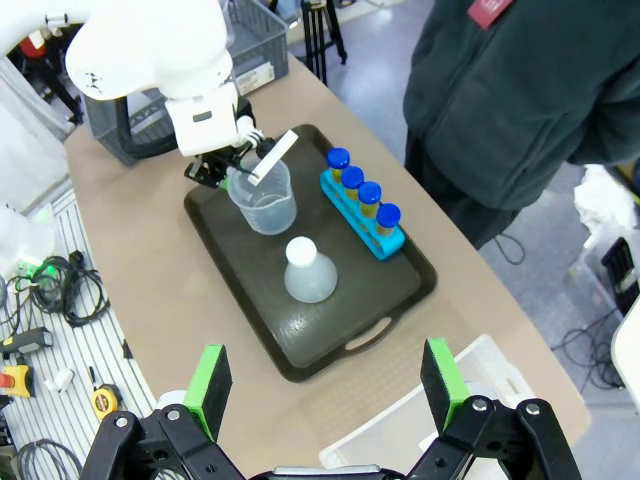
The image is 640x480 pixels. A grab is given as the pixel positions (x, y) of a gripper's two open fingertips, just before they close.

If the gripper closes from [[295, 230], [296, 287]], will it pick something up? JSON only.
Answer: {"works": true}

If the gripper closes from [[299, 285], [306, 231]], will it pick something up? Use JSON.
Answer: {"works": true}

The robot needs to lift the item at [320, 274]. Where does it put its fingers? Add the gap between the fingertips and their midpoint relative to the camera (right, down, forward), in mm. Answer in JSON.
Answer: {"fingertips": [[274, 254], [334, 256]], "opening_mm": 80, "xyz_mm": [-22, 13, 480]}

